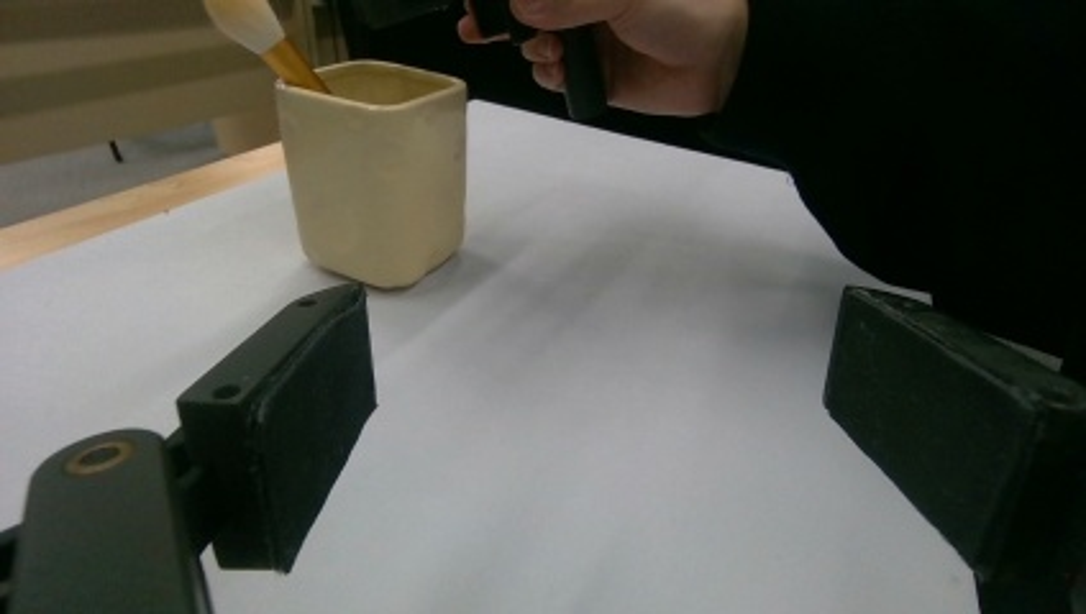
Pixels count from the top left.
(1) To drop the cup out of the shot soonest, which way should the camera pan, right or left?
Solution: Right.
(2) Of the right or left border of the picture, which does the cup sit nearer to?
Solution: Left.
